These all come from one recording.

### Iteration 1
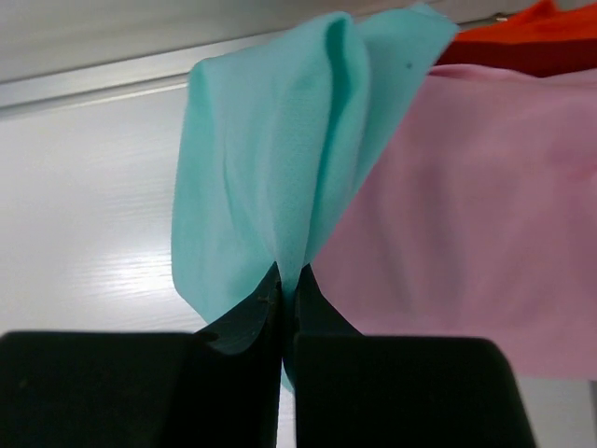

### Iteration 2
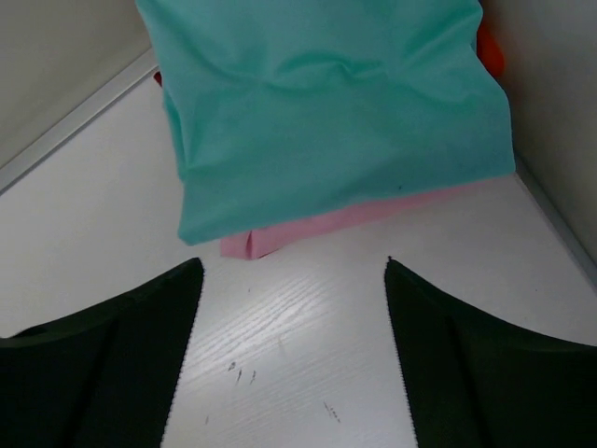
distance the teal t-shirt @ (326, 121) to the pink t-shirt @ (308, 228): 7.9 centimeters
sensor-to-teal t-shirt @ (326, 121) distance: 21.7 centimeters
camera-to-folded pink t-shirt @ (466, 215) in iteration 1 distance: 25.3 centimeters
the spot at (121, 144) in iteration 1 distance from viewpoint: 32.0 centimeters
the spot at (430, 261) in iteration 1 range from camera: 25.7 centimeters
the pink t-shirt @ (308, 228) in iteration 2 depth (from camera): 26.1 centimeters
